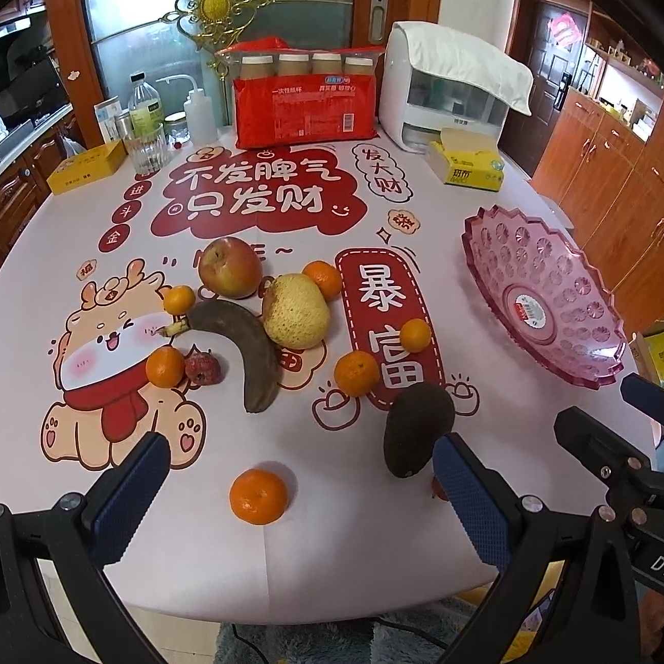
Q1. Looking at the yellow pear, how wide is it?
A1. Approx. 5.9 centimeters

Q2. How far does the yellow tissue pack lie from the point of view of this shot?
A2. Approx. 44.1 centimeters

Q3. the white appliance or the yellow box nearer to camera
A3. The white appliance

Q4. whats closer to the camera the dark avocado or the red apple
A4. The dark avocado

